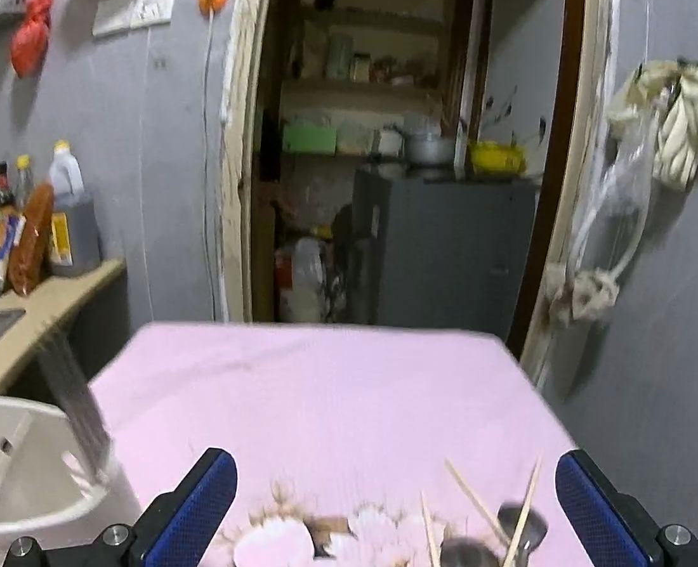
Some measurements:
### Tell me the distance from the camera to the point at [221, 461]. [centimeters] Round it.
9 centimetres.

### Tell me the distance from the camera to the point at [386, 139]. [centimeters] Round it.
184 centimetres.

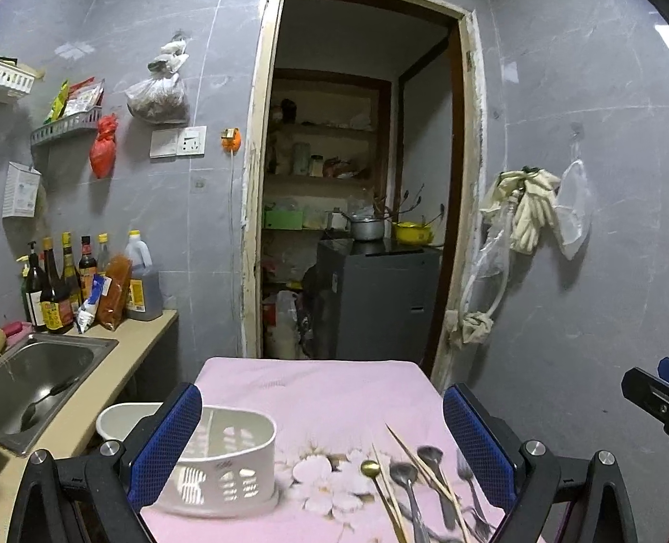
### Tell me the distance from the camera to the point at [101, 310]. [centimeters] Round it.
62 centimetres.

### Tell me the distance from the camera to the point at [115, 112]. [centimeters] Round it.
64 centimetres.

